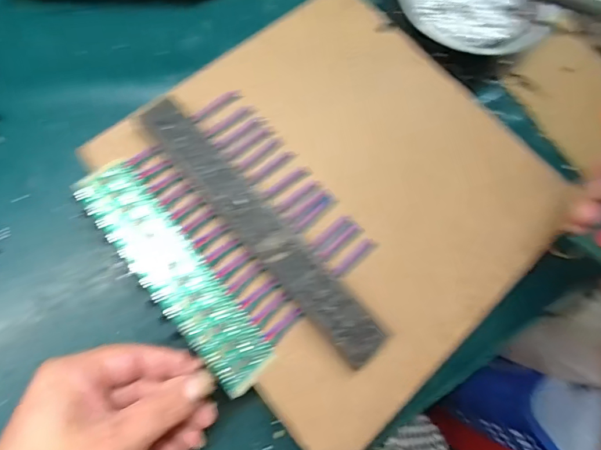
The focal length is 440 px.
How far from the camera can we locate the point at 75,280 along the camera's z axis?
0.30 meters

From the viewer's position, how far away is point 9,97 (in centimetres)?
30.5

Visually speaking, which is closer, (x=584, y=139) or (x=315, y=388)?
(x=315, y=388)

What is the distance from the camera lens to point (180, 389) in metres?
0.24

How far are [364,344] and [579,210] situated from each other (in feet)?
0.51

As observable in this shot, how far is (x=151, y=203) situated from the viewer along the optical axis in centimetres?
28.0

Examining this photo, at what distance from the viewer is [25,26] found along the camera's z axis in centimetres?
31.5

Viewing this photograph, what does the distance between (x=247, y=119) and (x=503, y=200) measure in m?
0.19

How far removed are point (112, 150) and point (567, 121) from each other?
36.9cm

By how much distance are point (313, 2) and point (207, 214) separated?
0.658 ft

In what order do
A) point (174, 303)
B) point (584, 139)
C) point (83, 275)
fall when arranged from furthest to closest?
point (584, 139) → point (83, 275) → point (174, 303)

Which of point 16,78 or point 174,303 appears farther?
point 16,78

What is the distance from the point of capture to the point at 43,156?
30.2cm

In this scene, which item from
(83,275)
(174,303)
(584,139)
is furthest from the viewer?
(584,139)

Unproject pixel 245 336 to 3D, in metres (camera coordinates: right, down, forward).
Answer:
(-0.035, 0.066, 0.275)

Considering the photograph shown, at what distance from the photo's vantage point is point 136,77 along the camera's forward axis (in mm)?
331

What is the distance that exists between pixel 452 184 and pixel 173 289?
0.21 m

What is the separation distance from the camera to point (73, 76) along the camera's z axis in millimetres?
319

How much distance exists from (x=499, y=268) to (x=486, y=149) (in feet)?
0.28

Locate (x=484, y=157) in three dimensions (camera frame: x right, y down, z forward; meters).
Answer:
(0.131, -0.051, 0.328)

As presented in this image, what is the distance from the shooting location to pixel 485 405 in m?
0.88

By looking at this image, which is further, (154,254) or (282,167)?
(282,167)

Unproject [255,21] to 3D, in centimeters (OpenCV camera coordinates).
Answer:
(-4.1, -18.4, 37.1)
